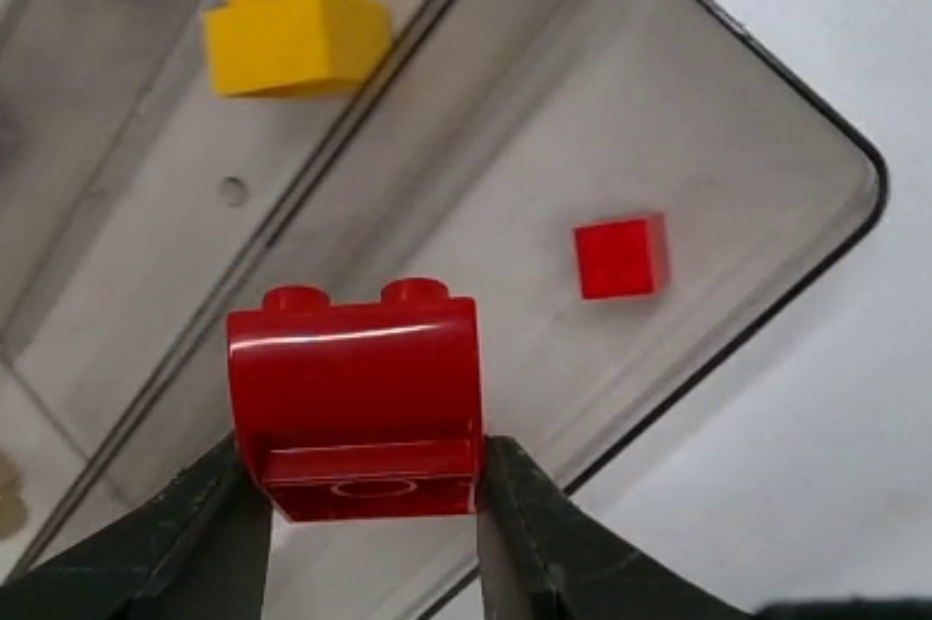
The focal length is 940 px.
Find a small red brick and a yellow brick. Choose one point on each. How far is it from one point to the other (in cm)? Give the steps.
Small red brick: pixel (616, 257), depth ≈ 19.7 cm
Yellow brick: pixel (293, 29), depth ≈ 20.3 cm
Gap across the image ≈ 8.5 cm
Depth gap = 20.3 − 19.7 = 0.6 cm
Total distance = √(gap across the image² + depth gap²) = √(8.5² + 0.6²) = 8.5 cm
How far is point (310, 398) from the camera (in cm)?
12.3
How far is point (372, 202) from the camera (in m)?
0.242
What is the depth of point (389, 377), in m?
0.121
